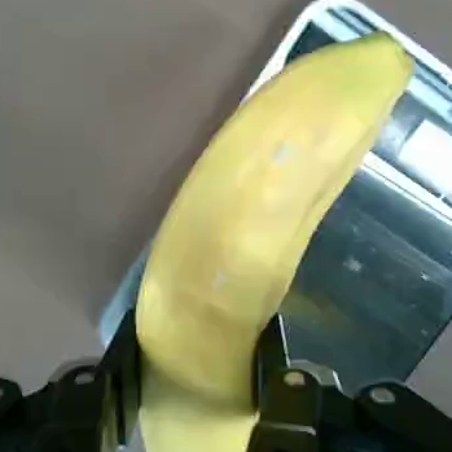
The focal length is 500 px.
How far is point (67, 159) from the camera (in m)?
0.246
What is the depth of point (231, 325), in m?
0.127
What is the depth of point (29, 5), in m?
0.229
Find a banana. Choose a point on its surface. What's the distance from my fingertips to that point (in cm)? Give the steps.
Where the fingertips would meet: pixel (204, 337), depth ≈ 15.6 cm
Banana: pixel (248, 209), depth ≈ 12.3 cm
Forward = object depth - fingertip depth = 12.3 - 15.6 = -3.3 cm
Right of the fingertips ≈ 1.2 cm
Down from the fingertips ≈ -4.2 cm
Total distance = sqrt(forward^2 + right^2 + down^2) = sqrt((-3.3)^2 + 1.2^2 + (-4.2)^2) = 5.5 cm
